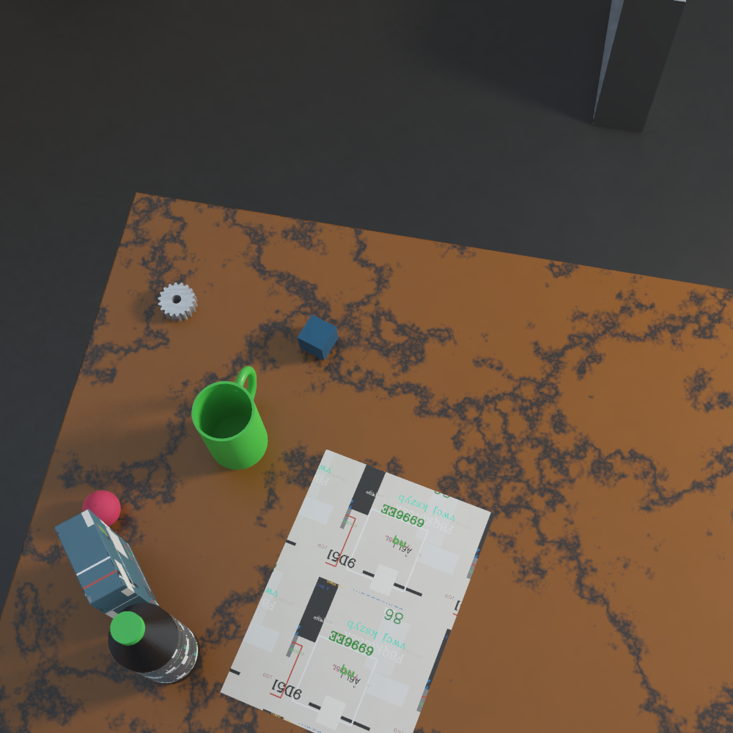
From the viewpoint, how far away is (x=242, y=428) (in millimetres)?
1323

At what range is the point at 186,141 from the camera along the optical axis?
251.0 centimetres

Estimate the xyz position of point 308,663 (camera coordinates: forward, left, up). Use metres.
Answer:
(1.225, 0.064, -0.326)

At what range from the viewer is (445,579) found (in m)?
1.252

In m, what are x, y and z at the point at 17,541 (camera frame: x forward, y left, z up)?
(2.193, 0.687, -0.344)

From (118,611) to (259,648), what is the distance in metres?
0.168

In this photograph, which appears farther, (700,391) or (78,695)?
(700,391)

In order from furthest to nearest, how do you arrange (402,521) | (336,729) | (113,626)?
(402,521) → (336,729) → (113,626)

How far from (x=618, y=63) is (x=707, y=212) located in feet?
1.252

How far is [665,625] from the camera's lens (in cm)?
122.3

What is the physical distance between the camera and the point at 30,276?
2.404 meters

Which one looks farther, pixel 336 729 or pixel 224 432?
pixel 224 432

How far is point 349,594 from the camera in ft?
4.103

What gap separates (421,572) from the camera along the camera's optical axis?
1.256 m

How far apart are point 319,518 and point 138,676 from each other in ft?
0.862

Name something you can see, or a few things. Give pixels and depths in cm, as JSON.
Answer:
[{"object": "mug", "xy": [229, 418], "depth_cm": 132.8}, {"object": "bottle", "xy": [153, 643], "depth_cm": 107.8}]

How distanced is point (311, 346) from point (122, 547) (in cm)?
31.9

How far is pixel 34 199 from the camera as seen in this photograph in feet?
8.115
